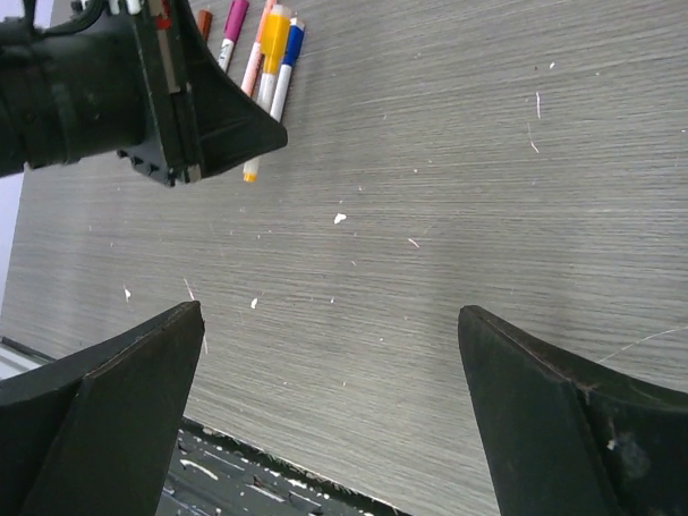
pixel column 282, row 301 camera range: 36.2 cm
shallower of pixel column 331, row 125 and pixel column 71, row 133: pixel column 71, row 133
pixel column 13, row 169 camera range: 19.1 cm
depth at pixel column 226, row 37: 42.4 cm
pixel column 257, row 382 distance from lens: 36.6 cm
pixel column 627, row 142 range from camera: 24.5 cm
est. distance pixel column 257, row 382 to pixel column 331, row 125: 21.8 cm
